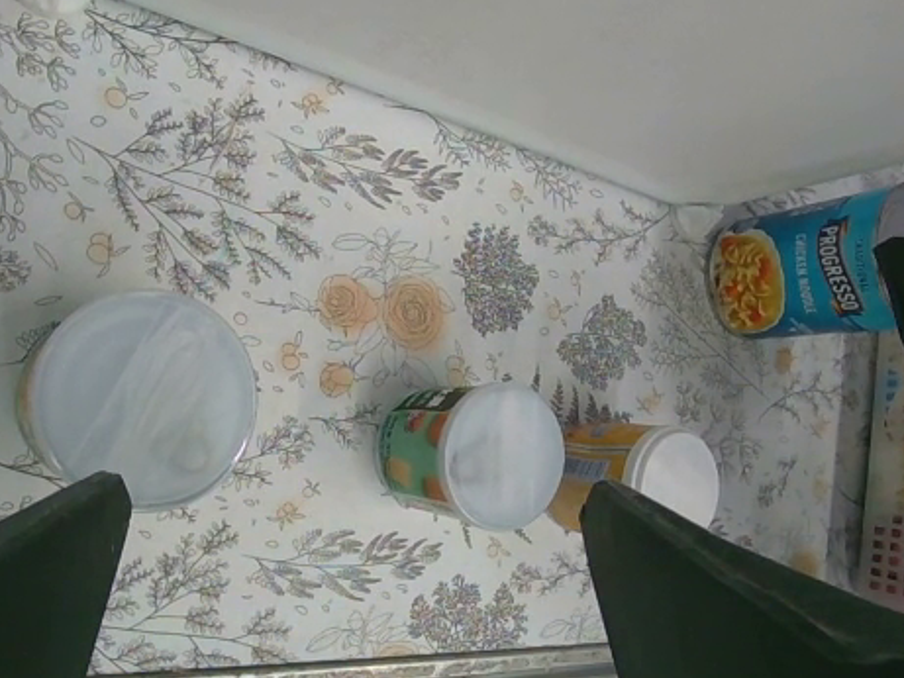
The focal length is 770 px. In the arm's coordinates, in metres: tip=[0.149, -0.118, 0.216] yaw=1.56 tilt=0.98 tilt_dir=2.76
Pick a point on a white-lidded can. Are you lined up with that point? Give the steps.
White-lidded can: pixel (140, 387)
Where the gripper would land if lowered straight down: (174, 461)
Offset right in the picture ≈ -0.012 m
Offset up in the picture ≈ 0.025 m
Picture right, in the arm's axes = (cos(yaw), sin(yaw)) = (cos(1.56), sin(1.56)) = (0.011, 1.000)
Picture up, in the arm's axes = (-sin(yaw), cos(yaw)) = (-1.000, 0.011)
Move = offset right × picture right + offset up × picture up = -0.012 × (0.011, 1.000) + 0.025 × (-1.000, 0.011) = (-0.025, -0.012) m
Target = tip + move = (0.149, -0.118) + (-0.025, -0.012) = (0.124, -0.130) m
Distance to move = √((-0.025)² + (-0.012)²) = 0.028 m
Lined up (within 0.02 m)? 0.028 ≥ 0.02, so no
